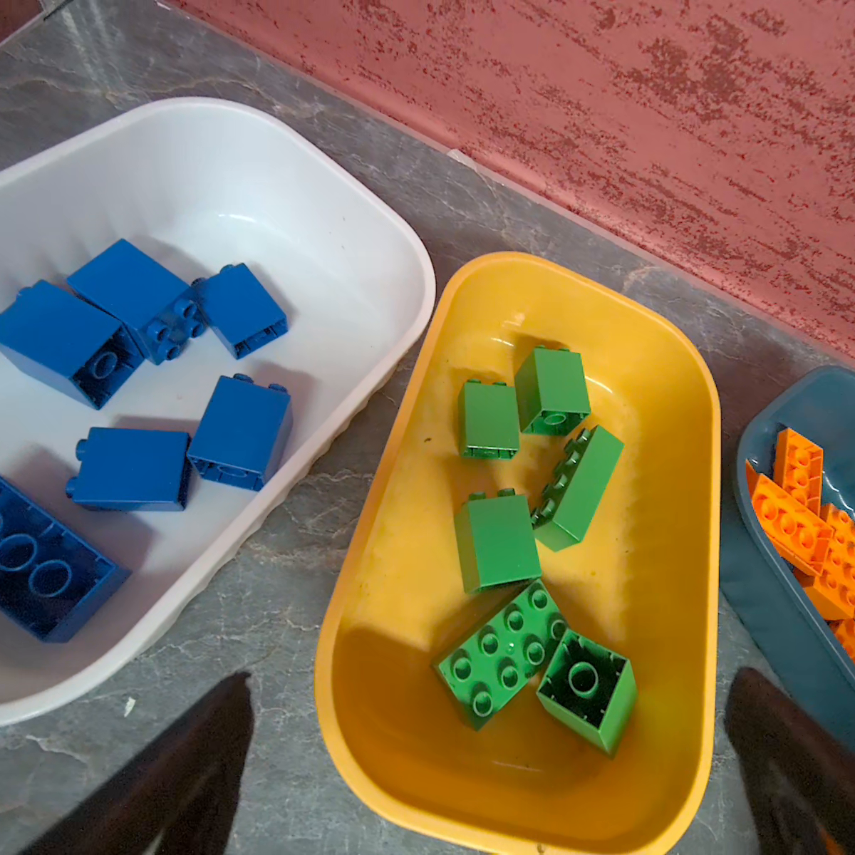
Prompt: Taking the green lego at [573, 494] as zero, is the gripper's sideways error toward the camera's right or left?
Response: left

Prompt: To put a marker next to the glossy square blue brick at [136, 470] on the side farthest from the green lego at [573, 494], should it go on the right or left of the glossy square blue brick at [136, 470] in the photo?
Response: left

